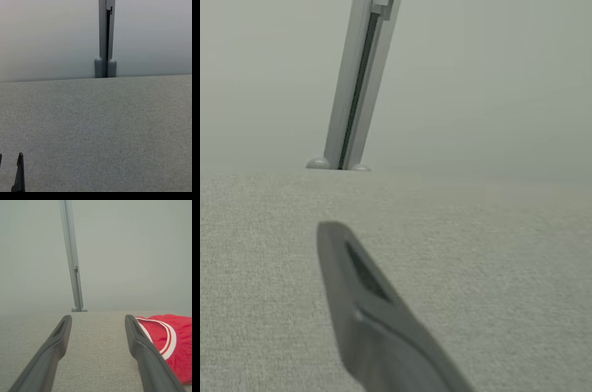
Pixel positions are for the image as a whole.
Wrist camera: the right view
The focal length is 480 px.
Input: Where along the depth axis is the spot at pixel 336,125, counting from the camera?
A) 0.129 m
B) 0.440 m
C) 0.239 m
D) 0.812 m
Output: D) 0.812 m
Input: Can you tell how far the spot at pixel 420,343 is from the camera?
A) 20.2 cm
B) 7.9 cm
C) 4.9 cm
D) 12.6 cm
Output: B) 7.9 cm
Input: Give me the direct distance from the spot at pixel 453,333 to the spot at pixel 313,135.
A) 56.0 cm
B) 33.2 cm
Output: A) 56.0 cm
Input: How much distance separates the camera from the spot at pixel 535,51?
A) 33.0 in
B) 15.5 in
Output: A) 33.0 in
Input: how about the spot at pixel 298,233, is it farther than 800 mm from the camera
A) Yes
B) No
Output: B) No
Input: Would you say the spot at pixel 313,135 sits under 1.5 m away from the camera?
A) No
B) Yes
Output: B) Yes
